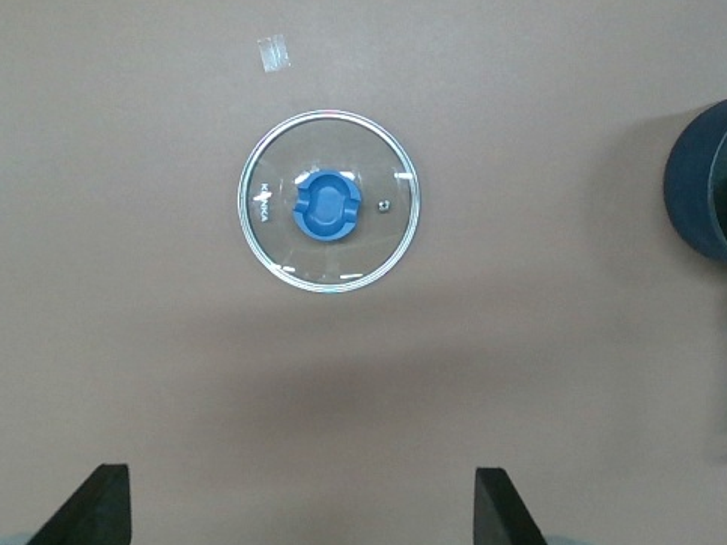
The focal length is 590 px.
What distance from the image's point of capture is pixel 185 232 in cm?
55.5

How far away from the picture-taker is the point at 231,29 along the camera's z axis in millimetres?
524

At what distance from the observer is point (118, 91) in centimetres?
53.1

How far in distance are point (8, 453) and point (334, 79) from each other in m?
0.504

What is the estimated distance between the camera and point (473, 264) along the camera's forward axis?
56.7 centimetres

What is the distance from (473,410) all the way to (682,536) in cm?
26.1

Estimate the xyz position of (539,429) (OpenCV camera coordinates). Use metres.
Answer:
(0.177, 0.158, 0.597)

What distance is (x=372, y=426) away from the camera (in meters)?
0.593

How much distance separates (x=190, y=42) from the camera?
52.5 centimetres

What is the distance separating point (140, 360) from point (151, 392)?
3.4 centimetres

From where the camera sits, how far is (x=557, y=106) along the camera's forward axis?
0.543 meters

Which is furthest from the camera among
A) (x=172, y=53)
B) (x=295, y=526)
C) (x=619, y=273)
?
(x=295, y=526)

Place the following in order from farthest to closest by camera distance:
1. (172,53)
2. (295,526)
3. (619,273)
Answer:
1. (295,526)
2. (619,273)
3. (172,53)

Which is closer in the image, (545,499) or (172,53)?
(172,53)

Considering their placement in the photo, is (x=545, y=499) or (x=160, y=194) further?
(x=545, y=499)

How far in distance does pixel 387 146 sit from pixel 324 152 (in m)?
0.059

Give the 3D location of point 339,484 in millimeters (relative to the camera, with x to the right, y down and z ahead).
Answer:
(-25, 217, 602)

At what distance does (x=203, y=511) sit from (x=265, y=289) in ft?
0.804

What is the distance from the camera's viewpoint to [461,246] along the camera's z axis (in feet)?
1.850

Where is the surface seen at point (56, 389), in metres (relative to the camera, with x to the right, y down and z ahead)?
(-0.311, 0.118, 0.579)

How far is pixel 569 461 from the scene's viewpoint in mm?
603

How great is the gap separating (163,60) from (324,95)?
0.153 metres
